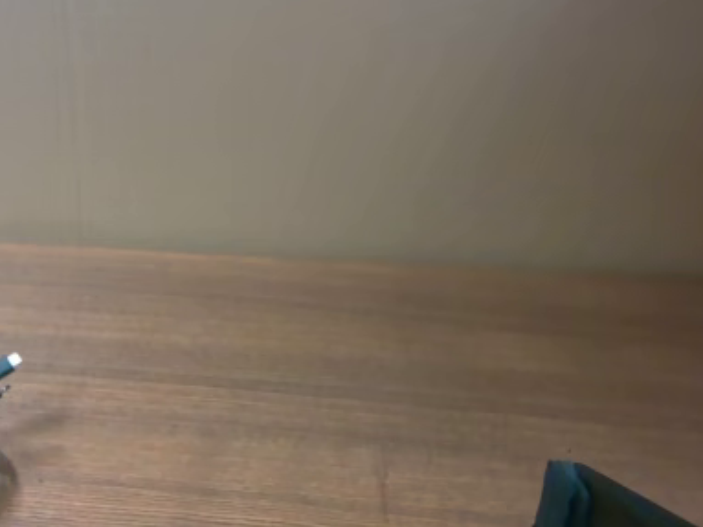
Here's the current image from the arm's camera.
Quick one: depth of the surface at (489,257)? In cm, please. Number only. 67.0
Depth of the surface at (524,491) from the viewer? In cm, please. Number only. 36.1
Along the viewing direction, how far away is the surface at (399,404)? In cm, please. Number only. 42.2
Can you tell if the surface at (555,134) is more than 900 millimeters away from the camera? No
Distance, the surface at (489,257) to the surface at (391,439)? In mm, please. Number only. 329
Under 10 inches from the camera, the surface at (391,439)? No
